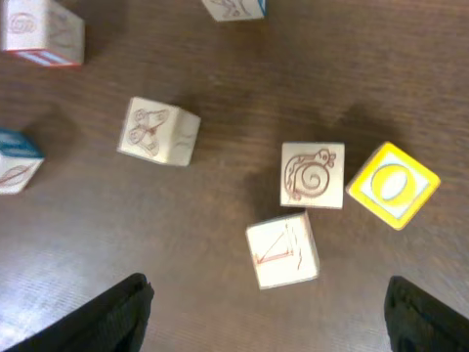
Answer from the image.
[request] If you cut the picture in two and binned the half with the yellow block at (393, 186), which half, right or left, did you bin?
[reply] Right.
[request] If this photo were printed across a two-page spread, which page would the yellow block at (393, 186) be on, left or right?
[reply] Right.
